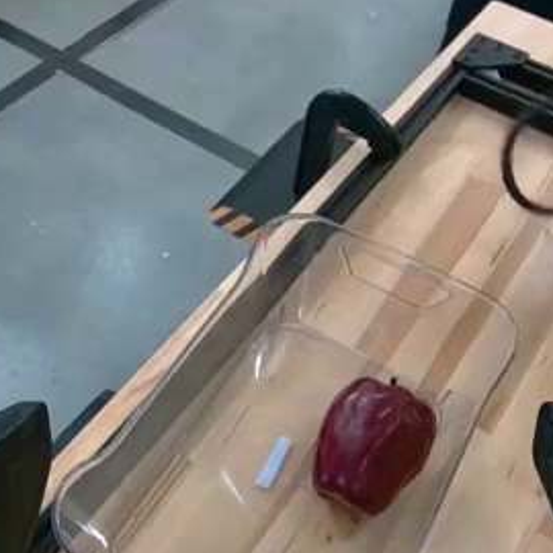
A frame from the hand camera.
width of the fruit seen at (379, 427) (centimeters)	6
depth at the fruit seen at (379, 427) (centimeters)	37
